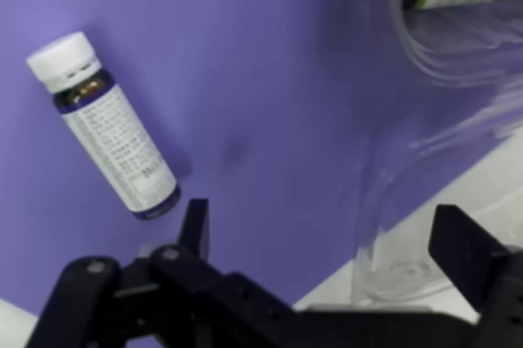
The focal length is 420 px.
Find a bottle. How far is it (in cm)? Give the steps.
Location: (92, 105)
Edge pixels: (51, 42), (164, 212)
Size in pixels = √((164 - 51)² + (212 - 42)²) = 204 px
True size ≈ 8.0 cm
Depth = focal length × true size / size in pixels = 420 × 8.0 / 204 = 16.5 cm
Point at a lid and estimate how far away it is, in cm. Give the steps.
Location: (62, 57)
Edge pixels: (37, 77), (88, 39)
Size in pixels = √((88 - 37)² + (77 - 39)²) = 64 px
True size ≈ 2.2 cm
Depth = focal length × true size / size in pixels = 420 × 2.2 / 64 = 14.4 cm
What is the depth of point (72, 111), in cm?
15.3
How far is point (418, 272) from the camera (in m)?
0.27
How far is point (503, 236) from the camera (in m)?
0.27
